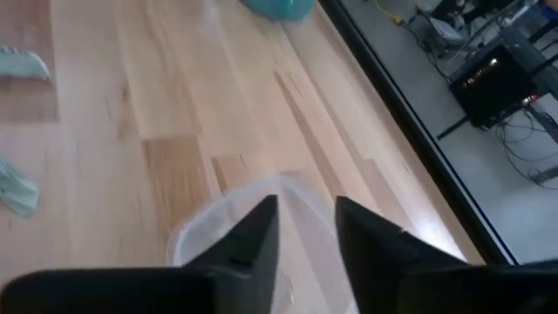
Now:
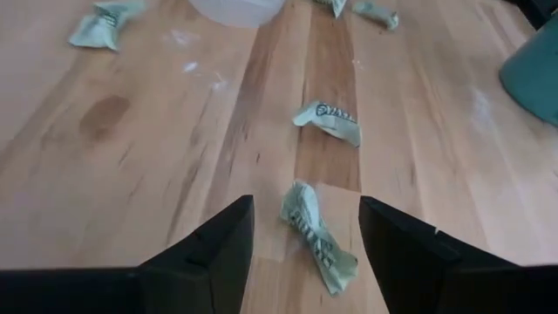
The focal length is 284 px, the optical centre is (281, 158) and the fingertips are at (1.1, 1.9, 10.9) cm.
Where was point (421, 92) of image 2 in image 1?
[141, 10]
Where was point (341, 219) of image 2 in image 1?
[33, 150]
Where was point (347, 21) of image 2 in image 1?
out of view
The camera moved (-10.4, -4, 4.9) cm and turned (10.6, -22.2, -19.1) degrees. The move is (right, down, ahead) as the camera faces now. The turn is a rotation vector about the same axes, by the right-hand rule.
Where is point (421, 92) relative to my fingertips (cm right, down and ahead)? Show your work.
Match in image 1: (141, 10)
Lens distortion: small
Without the rotation = (141, 10) rotated by (-10.6, 22.2, 19.1) degrees = (303, 64)
Disparity in x = 303 - 421 = -118 px
Pixels from centre = 303 - 281 = 22 px
Depth = (focal length * move right - pixels from centre * move ahead) / disparity = (284 * (-10.4) - 22 * 4.9) / (-118) = (-2953.6 - 107.8) / (-118) = -3061.4 / (-118) = 25.9 cm
Right of the camera = (x - centre x) * depth / focal length = (421 - 281) * 25.9 / 284 = 12.8 cm
Down from the camera = (y - centre y) * depth / focal length = (92 - 158) * 25.9 / 284 = -6.0 cm
Offset = (right, down, depth) - fingertips = (12.8, -6.0, 25.9) - (1.1, 1.9, 10.9) = (11.7, -7.9, 15.0) cm
Between the fingers? no
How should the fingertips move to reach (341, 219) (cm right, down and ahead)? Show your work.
Match in image 1: (33, 150)
Lens distortion: small
Without the rotation = (33, 150) rotated by (-10.6, 22.2, 19.1) degrees = (188, 150)
Disparity in x = 188 - 341 = -153 px
Pixels from centre = 188 - 281 = -93 px
Depth = (focal length * move right - pixels from centre * move ahead) / disparity = (284 * (-10.4) - (-93) * 4.9) / (-153) = (-2953.6 - (-455.7)) / (-153) = -2497.9 / (-153) = 16.3 cm
Right of the camera = (x - centre x) * depth / focal length = (341 - 281) * 16.3 / 284 = 3.4 cm
Down from the camera = (y - centre y) * depth / focal length = (219 - 158) * 16.3 / 284 = 3.5 cm
Offset = (right, down, depth) - fingertips = (3.4, 3.5, 16.3) - (1.1, 1.9, 10.9) = (2.3, 1.6, 5.4) cm
Between the fingers? no
